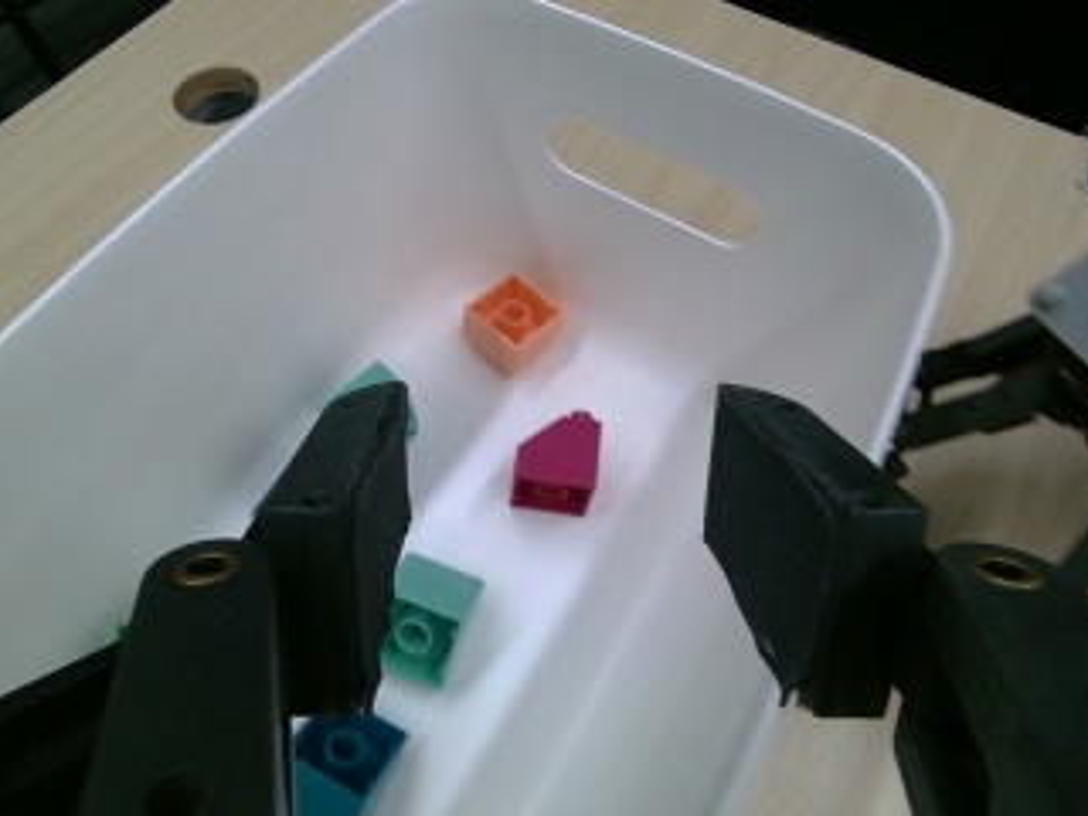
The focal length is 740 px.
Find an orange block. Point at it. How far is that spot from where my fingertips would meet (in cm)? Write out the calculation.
Where the fingertips would meet: pixel (562, 457), depth ≈ 11.4 cm
Orange block: pixel (511, 317), depth ≈ 33.0 cm
Forward = object depth - fingertip depth = 33.0 - 11.4 = 21.6 cm
Right of the fingertips ≈ -0.4 cm
Down from the fingertips ≈ -4.8 cm
Total distance = √(forward² + right² + down²) = √(21.6² + (-0.4)² + (-4.8)²) = 22.1 cm
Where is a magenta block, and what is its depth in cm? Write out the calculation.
Pixel: (555, 457)
Opposite edges: (551, 508), (563, 420)
Size in the image = √((563 - 551)² + (508 - 420)²) = 89 px
True size ≈ 3.6 cm
Depth = focal length × true size / size in the image = 740 × 3.6 / 89 = 29.9 cm
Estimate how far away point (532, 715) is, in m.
0.27
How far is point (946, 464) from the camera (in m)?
0.32
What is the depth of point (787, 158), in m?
0.23
